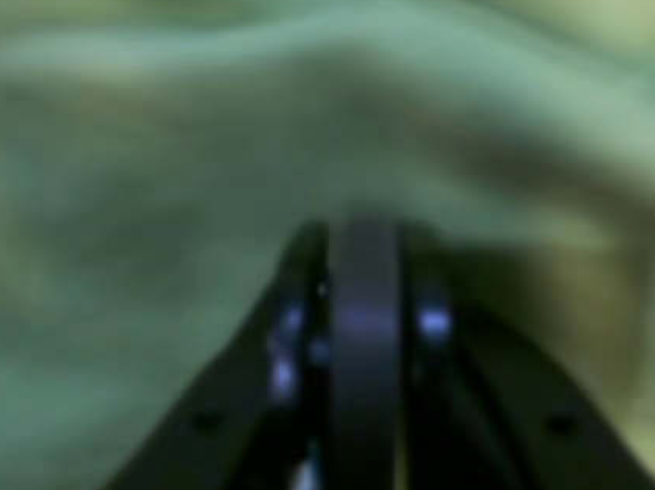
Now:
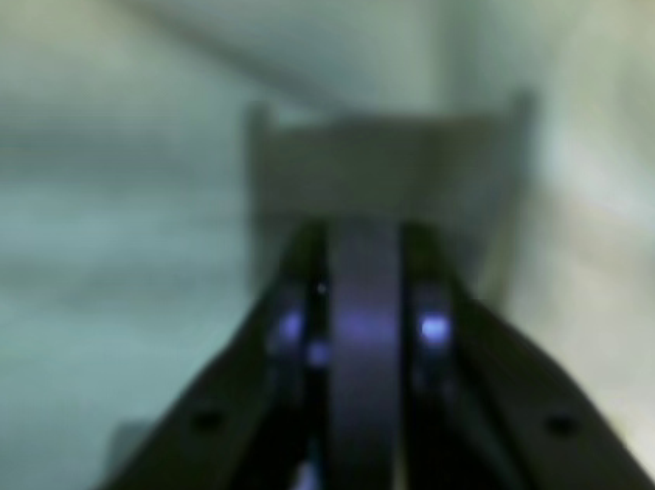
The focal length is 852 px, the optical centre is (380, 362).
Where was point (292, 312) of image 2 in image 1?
on the gripper
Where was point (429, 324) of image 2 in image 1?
on the gripper
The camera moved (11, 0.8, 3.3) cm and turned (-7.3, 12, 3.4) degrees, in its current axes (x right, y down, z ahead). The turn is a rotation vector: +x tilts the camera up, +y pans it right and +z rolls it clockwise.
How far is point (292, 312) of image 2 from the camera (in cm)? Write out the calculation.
Match in image 1: it moves with the camera, so can't triangulate
Estimated depth ≈ 9.5 cm
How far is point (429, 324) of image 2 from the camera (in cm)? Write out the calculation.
Match in image 1: it moves with the camera, so can't triangulate
Estimated depth ≈ 9.4 cm
